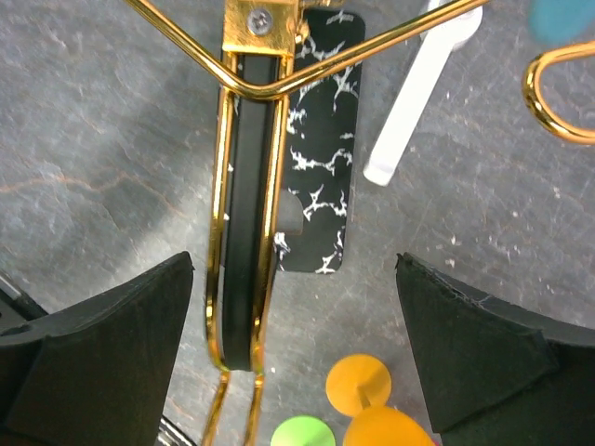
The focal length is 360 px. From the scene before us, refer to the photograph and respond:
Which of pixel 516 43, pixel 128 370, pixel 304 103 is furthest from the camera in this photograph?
pixel 516 43

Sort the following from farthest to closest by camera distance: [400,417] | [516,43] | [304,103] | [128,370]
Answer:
[516,43]
[304,103]
[400,417]
[128,370]

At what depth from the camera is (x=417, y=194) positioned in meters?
0.40

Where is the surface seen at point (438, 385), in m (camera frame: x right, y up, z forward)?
(0.042, -0.048, 0.108)

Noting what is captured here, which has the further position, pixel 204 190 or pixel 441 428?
pixel 204 190

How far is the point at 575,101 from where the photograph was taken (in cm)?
39.6

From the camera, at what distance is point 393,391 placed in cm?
41.4

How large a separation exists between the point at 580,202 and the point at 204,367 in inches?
18.17

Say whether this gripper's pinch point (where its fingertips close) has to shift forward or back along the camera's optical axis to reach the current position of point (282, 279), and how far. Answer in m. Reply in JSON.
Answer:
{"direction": "forward", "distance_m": 0.250}

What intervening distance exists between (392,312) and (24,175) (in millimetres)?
427

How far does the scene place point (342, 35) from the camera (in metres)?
0.36

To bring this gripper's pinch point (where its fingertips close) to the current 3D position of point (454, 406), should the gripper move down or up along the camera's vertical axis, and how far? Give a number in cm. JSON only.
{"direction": "down", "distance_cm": 3.3}

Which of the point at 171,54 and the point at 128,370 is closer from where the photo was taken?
the point at 128,370

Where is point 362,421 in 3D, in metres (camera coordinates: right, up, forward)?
(0.055, -0.167, 0.304)

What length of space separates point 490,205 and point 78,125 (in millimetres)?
456

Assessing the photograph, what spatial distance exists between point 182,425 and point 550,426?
431 millimetres

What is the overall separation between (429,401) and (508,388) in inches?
1.93

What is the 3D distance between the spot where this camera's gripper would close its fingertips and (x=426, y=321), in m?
0.06

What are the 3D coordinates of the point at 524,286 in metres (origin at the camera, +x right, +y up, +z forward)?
(0.259, -0.071, 0.410)

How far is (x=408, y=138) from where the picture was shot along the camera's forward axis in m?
0.37

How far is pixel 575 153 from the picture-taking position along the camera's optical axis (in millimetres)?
400

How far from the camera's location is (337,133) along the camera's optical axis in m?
0.37

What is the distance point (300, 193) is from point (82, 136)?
241 millimetres

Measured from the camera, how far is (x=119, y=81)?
380 millimetres

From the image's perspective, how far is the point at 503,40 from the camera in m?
0.39

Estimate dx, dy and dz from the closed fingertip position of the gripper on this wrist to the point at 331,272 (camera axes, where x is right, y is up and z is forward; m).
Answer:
(0.038, -0.035, 0.237)

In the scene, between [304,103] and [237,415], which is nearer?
[304,103]
